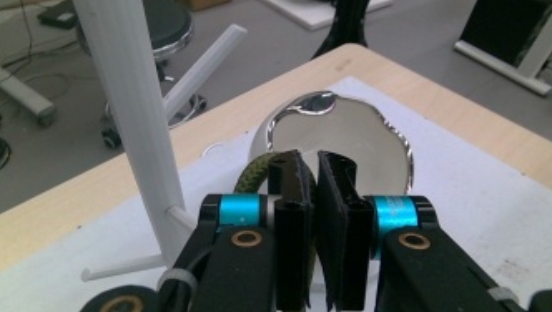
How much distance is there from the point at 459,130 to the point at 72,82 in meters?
1.609

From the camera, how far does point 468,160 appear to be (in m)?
0.419

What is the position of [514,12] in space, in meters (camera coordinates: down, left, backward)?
(-0.661, -1.097, -1.670)

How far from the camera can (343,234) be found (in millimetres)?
76

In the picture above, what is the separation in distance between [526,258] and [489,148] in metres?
0.163

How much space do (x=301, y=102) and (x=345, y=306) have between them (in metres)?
0.223

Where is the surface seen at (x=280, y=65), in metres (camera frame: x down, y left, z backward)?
(-0.438, -0.020, -1.763)

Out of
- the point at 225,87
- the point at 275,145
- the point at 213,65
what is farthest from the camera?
the point at 225,87

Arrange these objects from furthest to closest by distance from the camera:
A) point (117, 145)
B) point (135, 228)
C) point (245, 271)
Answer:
point (117, 145) > point (135, 228) > point (245, 271)

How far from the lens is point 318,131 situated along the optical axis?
1.024 feet

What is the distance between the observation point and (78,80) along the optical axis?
1594mm

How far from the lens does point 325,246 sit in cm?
8.8

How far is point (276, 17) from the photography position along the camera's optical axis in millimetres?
2120

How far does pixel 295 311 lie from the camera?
0.284ft

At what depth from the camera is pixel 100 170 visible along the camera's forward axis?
38.8 cm

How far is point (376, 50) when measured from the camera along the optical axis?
6.243ft

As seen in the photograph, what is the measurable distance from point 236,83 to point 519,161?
1.335 m

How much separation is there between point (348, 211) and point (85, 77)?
1799 millimetres

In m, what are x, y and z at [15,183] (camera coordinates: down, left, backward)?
(0.091, 0.866, -1.185)

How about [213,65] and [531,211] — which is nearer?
[213,65]

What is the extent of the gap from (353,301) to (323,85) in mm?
479

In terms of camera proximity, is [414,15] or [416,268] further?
[414,15]

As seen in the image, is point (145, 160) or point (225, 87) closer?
point (145, 160)
